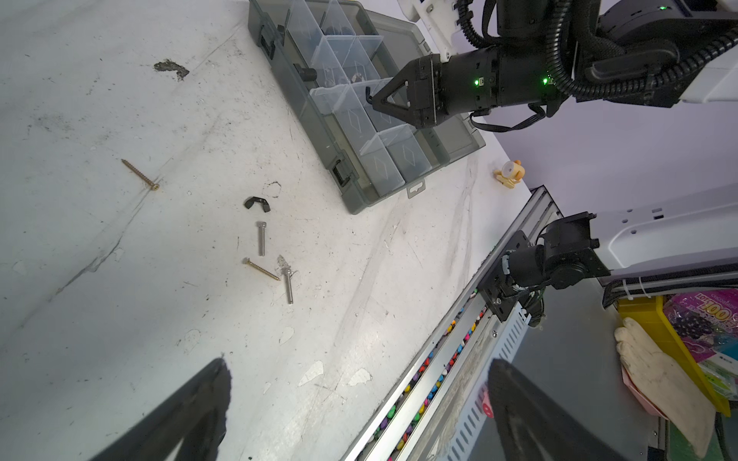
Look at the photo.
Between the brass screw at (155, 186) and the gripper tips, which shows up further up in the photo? In the photo, the brass screw at (155, 186) appears further up.
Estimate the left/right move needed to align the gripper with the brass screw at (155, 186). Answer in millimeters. 199 mm to the left to line up with the brass screw at (155, 186).
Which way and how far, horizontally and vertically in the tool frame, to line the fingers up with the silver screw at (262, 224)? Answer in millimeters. The in-plane displacement from the gripper axis to the silver screw at (262, 224) amounts to 108 mm to the left and 41 mm down.
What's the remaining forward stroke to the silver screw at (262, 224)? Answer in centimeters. 20.0 cm forward.
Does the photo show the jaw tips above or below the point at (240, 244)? The jaw tips appear below the point at (240, 244) in the photo.
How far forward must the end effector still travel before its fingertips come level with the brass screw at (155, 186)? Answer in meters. That'd be 0.184 m.
